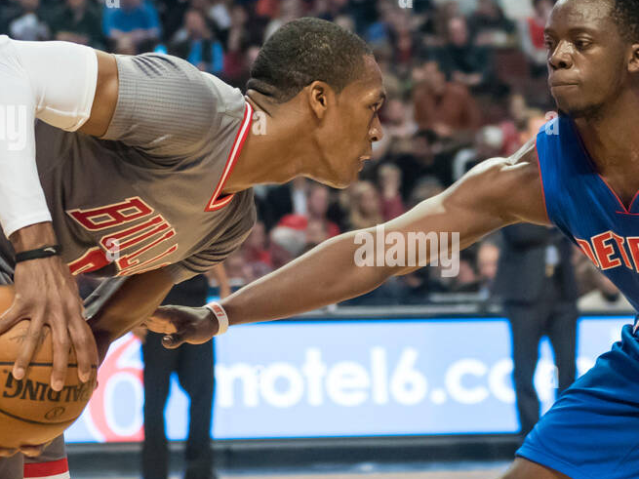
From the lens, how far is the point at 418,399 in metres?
9.24

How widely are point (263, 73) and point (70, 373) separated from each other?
0.82m

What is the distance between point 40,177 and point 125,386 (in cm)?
602

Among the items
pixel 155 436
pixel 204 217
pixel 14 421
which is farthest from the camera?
pixel 155 436

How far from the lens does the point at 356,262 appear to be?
3.60 meters

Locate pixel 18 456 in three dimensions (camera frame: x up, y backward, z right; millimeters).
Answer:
(-439, -3015, -609)

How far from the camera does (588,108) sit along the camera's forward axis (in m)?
3.22

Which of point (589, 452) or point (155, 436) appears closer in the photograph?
point (589, 452)

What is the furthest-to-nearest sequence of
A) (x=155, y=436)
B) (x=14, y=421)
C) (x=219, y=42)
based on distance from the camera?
(x=219, y=42) > (x=155, y=436) > (x=14, y=421)

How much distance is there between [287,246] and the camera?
10091mm

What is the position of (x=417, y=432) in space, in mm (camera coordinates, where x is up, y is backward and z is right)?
(-1217, -9253, 614)

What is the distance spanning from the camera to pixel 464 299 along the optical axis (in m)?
9.45

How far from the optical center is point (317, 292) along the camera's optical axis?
3625 mm

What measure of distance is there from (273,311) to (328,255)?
0.19 m

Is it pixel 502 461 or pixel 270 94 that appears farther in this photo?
pixel 502 461

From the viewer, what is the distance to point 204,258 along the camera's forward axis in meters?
3.61

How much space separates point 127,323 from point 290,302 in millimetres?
414

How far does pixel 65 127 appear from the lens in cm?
294

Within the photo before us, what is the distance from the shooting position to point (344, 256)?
11.9ft

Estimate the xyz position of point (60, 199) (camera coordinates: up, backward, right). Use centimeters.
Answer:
(8, -311, -54)

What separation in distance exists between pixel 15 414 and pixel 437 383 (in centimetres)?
667

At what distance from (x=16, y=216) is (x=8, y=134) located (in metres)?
0.15

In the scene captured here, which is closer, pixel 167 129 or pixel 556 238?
pixel 167 129
